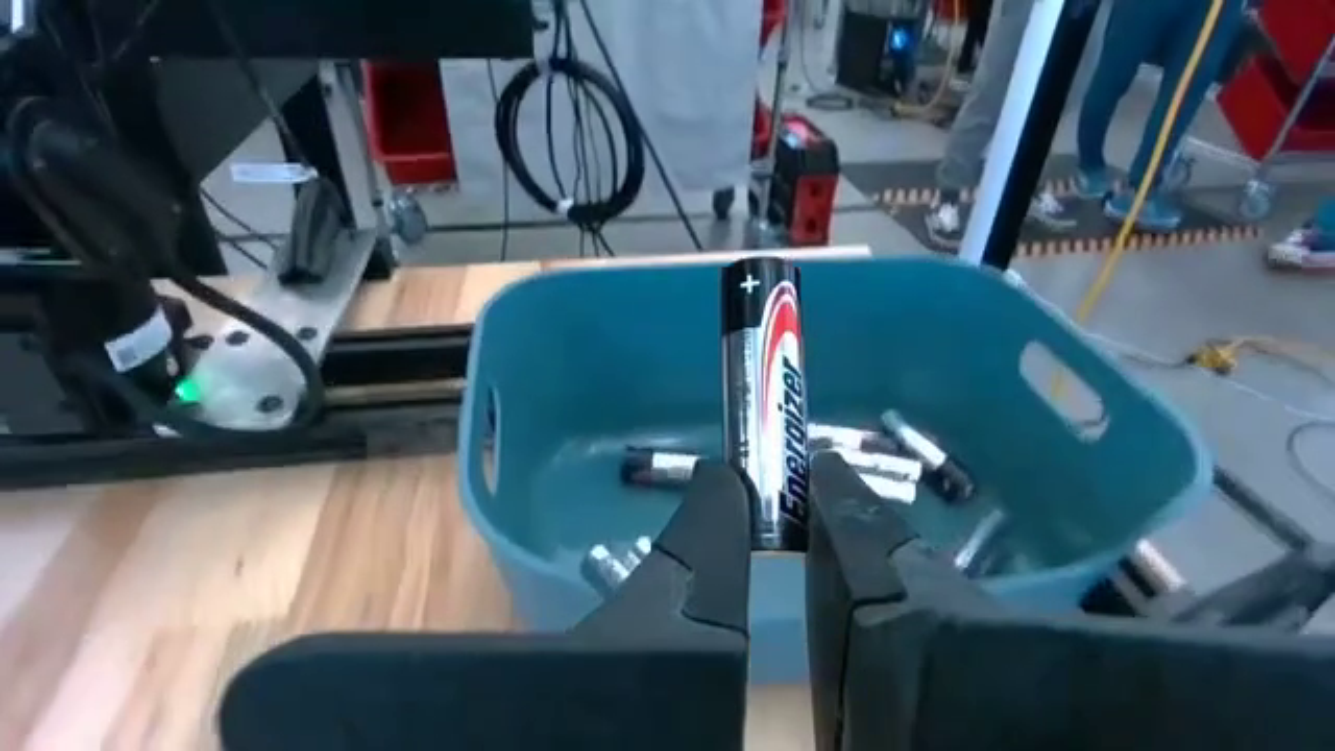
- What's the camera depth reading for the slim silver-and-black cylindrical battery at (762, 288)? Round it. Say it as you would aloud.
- Five inches.
